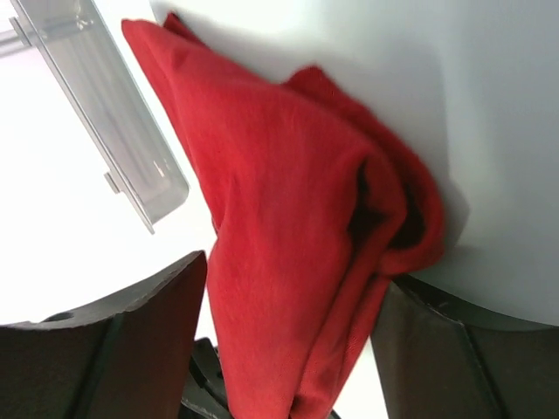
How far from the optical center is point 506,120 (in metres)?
0.089

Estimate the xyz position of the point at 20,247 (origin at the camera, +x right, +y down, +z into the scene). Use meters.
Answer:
(-0.564, 0.070, 0.695)

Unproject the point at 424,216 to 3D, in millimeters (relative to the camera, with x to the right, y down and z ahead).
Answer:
(47, 1, 115)

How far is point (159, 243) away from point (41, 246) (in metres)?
0.243

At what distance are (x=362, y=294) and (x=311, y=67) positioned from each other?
0.093 m

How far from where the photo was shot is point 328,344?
0.442ft

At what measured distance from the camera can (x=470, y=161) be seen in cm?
10.4

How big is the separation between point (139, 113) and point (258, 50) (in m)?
0.412

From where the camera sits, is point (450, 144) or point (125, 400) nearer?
point (125, 400)

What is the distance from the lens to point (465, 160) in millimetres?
105

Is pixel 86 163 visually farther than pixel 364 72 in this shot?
Yes

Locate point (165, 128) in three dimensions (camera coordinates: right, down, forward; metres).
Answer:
(-0.181, -0.127, 0.495)

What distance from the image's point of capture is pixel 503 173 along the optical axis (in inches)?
3.81

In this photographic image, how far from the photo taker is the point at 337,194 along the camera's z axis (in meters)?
0.114

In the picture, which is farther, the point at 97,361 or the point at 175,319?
the point at 175,319

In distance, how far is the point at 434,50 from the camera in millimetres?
97

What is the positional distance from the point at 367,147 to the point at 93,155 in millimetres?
783

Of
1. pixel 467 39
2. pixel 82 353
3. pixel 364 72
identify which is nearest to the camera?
pixel 82 353

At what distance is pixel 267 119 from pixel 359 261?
6.3cm

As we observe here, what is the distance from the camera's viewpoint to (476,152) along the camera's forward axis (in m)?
0.101

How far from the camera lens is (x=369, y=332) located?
13.4 centimetres

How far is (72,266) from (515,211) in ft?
2.795

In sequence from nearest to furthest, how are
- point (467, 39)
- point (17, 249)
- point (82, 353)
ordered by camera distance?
point (82, 353) → point (467, 39) → point (17, 249)
